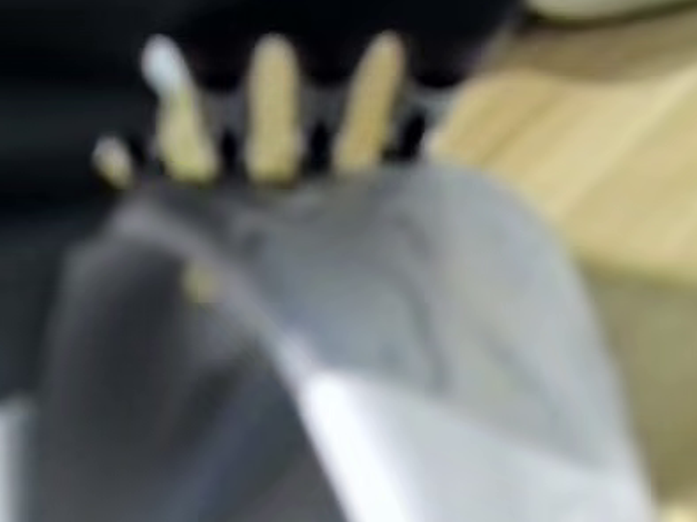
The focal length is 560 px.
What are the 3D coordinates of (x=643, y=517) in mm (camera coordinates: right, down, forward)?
(49, 43, 97)

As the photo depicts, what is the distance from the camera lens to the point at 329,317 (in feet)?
0.256

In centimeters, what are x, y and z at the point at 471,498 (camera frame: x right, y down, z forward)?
(1.7, 3.4, 7.9)

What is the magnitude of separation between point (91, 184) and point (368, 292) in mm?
42

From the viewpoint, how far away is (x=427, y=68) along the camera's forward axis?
0.087 m

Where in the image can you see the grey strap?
(329, 276)

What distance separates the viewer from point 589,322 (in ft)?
0.383

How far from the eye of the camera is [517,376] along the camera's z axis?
0.305 ft

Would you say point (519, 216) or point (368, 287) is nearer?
point (368, 287)

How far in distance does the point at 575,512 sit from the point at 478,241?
0.046 meters

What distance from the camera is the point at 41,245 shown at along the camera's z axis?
2.78 inches

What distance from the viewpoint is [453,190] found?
0.344 ft

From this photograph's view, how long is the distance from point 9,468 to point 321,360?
0.062 meters

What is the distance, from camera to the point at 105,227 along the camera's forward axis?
79 mm

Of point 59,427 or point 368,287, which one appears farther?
point 59,427

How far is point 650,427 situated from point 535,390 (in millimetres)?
70

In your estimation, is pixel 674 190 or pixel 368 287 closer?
pixel 368 287

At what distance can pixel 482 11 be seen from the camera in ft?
0.272
